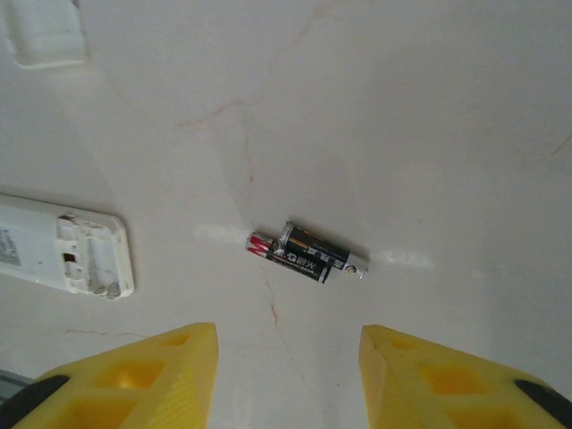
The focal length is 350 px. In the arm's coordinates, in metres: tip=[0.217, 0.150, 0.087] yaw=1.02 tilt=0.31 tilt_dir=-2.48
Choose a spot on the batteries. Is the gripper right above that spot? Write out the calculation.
Batteries: pixel (308, 251)
Going straight down, the gripper lands at: (336, 230)
Offset right in the image ≈ -0.011 m
Offset up in the image ≈ -0.009 m
Image right, in the arm's axes = (cos(yaw), sin(yaw)) = (cos(1.02), sin(1.02)) = (0.523, 0.852)
Image up, in the arm's axes = (-sin(yaw), cos(yaw)) = (-0.852, 0.523)
Move = offset right × image right + offset up × image up = -0.011 × (0.523, 0.852) + (-0.009) × (-0.852, 0.523) = (0.002, -0.014) m
Goal = tip + move = (0.217, 0.150) + (0.002, -0.014) = (0.219, 0.136) m
Distance to move = √(0.002² + (-0.014)²) = 0.014 m
Lined up (within 0.02 m)? 0.014 < 0.02, so yes
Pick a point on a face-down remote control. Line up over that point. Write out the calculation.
Face-down remote control: pixel (62, 256)
Going straight down, the gripper lands at: (336, 230)
Offset right in the image ≈ -0.158 m
Offset up in the image ≈ -0.030 m
Image right, in the arm's axes = (cos(yaw), sin(yaw)) = (cos(1.02), sin(1.02)) = (0.523, 0.852)
Image up, in the arm's axes = (-sin(yaw), cos(yaw)) = (-0.852, 0.523)
Move = offset right × image right + offset up × image up = -0.158 × (0.523, 0.852) + (-0.030) × (-0.852, 0.523) = (-0.057, -0.150) m
Goal = tip + move = (0.217, 0.150) + (-0.057, -0.150) = (0.160, 0.000) m
Distance to move = √((-0.057)² + (-0.150)²) = 0.160 m
Lined up already (within 0.02 m)? 0.160 ≥ 0.02, so no
